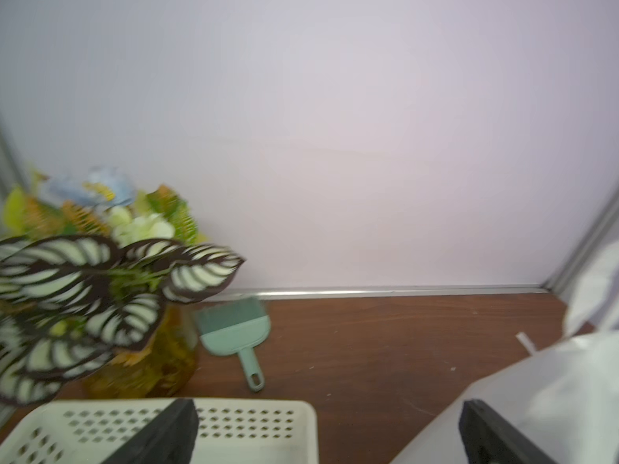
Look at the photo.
**In this image, is the spot at (489,340) over 30 centimeters away from the camera? Write 1 for yes and 0 for no.**
1

**Which sits in front relative to the camera, the spot at (68,44) or the spot at (247,313)?**
the spot at (68,44)

**distance from camera to the spot at (200,101)?**
42.9 centimeters

**Are the camera and the spot at (399,127) separated by more than 90 centimeters? Write 1 for yes and 0 for no.**
0

**Tell me if the spot at (185,177) is nearer to the camera than 36 centimeters. Write 1 for yes and 0 for no.**
0

